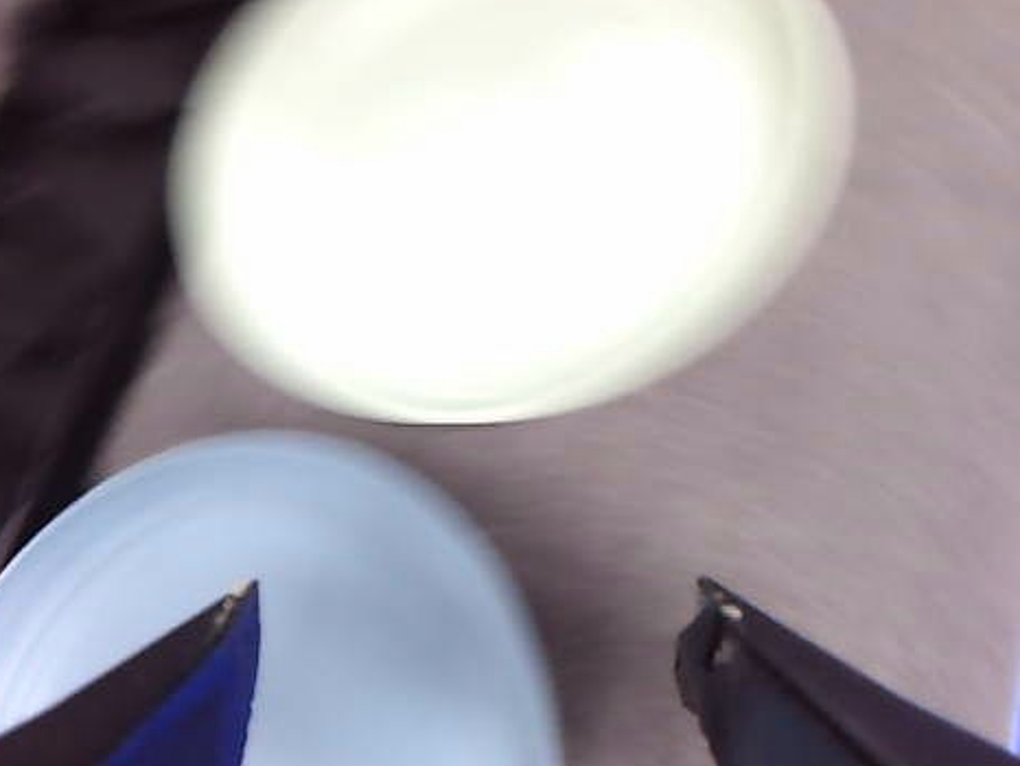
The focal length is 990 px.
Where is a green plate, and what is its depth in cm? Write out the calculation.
Pixel: (504, 152)
Endpoints: (176, 156), (850, 156)
Apparent size = 850 - 176 = 674 px
Actual size ≈ 23.2 cm
Depth = focal length · actual size / apparent size = 990 · 23.2 / 674 = 34.1 cm
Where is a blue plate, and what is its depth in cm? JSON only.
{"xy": [353, 701], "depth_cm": 29.3}
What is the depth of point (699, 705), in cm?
12.4
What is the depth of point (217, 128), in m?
0.365
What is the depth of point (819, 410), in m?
0.277
